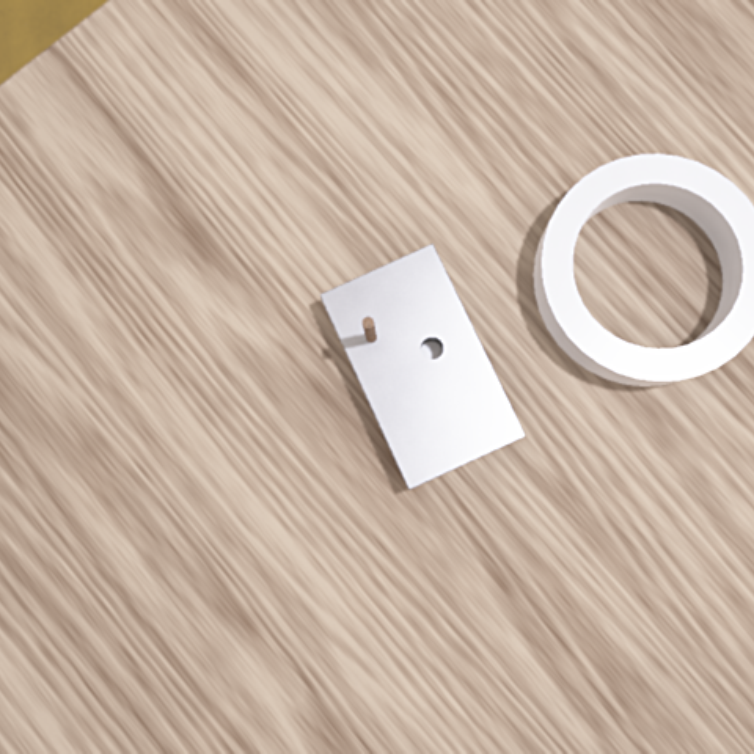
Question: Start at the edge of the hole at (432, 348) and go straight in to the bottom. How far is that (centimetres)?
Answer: 1.4

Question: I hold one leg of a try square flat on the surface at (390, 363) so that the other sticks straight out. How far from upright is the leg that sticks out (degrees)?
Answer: 0

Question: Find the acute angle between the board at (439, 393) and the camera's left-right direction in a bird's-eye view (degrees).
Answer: 65

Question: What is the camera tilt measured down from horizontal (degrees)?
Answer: 83

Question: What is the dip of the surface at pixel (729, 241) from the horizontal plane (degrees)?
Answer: 89

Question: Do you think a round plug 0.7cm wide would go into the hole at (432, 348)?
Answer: Yes

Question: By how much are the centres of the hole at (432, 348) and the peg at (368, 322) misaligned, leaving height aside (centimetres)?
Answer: 2.8

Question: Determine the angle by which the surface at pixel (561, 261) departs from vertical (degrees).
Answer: 90

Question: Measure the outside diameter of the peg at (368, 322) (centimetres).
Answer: 0.5

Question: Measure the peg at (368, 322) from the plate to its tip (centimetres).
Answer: 3.6

